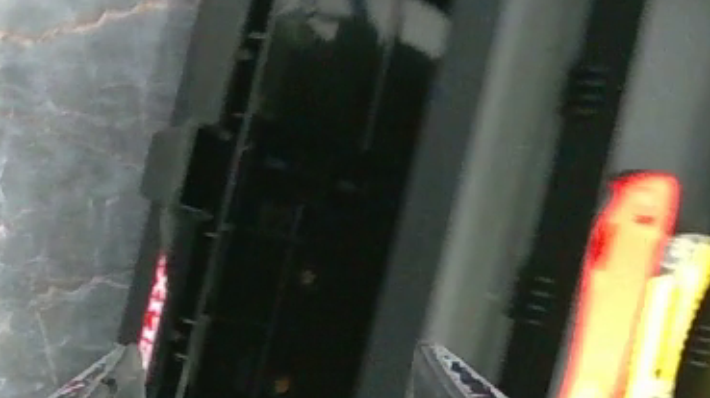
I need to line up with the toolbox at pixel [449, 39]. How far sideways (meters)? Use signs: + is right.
0.050

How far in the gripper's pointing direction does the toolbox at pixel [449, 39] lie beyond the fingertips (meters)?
0.112

